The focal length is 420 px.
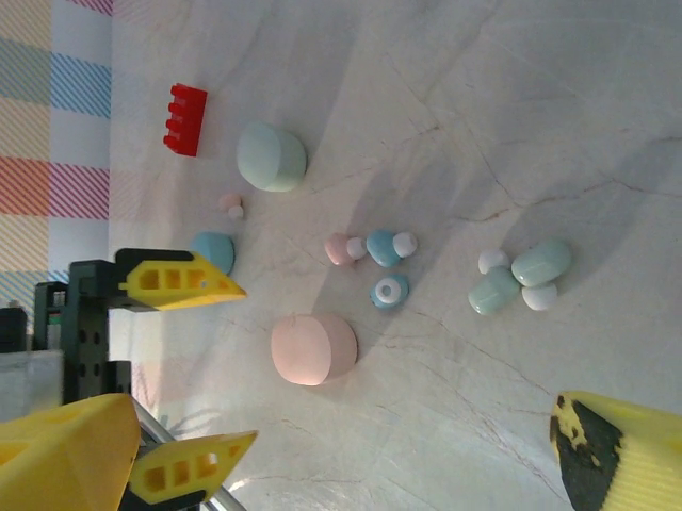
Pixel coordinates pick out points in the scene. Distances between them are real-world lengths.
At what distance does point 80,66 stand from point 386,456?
2.524 ft

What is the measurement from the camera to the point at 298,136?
0.941 ft

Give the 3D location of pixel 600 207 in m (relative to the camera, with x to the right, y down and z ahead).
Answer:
(0.096, -0.018, 0.150)

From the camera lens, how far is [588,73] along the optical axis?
15.3cm

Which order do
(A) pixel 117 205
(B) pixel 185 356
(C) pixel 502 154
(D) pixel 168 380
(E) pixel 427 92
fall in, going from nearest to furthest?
(C) pixel 502 154 < (E) pixel 427 92 < (B) pixel 185 356 < (D) pixel 168 380 < (A) pixel 117 205

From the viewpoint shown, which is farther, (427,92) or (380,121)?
(380,121)

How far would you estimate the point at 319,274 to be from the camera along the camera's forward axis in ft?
0.887

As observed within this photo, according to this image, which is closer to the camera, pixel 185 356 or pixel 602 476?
pixel 602 476

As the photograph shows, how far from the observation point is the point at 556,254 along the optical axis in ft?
0.509

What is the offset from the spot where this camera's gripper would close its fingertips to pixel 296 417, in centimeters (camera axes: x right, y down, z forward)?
(-2.9, 7.6, 19.5)

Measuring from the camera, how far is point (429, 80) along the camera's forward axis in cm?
20.6

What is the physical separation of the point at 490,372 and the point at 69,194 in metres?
0.728

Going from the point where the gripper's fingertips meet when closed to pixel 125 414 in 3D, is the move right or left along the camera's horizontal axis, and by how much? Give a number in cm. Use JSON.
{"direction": "left", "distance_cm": 4.7}

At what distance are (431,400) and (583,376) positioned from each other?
0.073 meters

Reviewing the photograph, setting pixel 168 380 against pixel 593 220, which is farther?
pixel 168 380

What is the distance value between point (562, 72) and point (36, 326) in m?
0.255

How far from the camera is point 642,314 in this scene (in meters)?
0.141

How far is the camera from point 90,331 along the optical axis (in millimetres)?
203

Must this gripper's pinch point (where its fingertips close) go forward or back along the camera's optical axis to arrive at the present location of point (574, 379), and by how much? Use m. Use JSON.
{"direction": "forward", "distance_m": 0.064}

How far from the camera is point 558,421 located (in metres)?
0.090

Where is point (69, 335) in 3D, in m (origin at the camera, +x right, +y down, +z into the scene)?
(-0.126, 0.037, 0.196)

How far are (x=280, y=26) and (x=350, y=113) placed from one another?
111mm

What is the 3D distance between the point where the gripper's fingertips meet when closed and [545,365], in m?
0.109

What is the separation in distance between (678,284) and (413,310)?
10.8 cm

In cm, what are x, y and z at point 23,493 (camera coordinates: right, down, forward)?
(-4.7, 3.5, 6.2)

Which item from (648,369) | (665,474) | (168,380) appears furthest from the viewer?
(168,380)

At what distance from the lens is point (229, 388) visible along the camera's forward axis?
1.185ft
